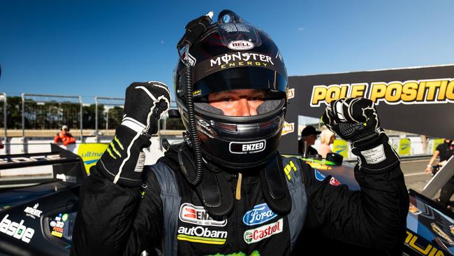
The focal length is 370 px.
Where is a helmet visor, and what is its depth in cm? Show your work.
Pixel: (242, 82)
Endpoints: (194, 84), (286, 80)
Apparent size = √((286 − 194)² + (84 − 80)²) = 92 px
Physical size ≈ 18.2 cm
Distance = focal length × physical size / apparent size = 370 × 18.2 / 92 = 73.2 cm
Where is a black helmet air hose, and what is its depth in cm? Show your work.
Pixel: (193, 135)
Endpoints: (192, 184), (193, 20)
Apparent size = √((193 − 192)² + (184 − 20)²) = 164 px
Physical size ≈ 32.8 cm
Distance = focal length × physical size / apparent size = 370 × 32.8 / 164 = 74.0 cm
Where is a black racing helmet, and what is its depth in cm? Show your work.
Pixel: (232, 71)
Endpoints: (225, 10), (242, 166)
Apparent size = √((242 − 225)² + (166 − 10)²) = 157 px
Physical size ≈ 31.3 cm
Distance = focal length × physical size / apparent size = 370 × 31.3 / 157 = 73.8 cm
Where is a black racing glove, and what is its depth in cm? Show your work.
Pixel: (134, 133)
Endpoints: (114, 182), (155, 82)
Apparent size = √((155 − 114)² + (182 − 82)²) = 108 px
Physical size ≈ 17.5 cm
Distance = focal length × physical size / apparent size = 370 × 17.5 / 108 = 60.0 cm
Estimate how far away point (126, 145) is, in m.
0.601
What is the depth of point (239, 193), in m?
0.727
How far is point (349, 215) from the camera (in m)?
0.755
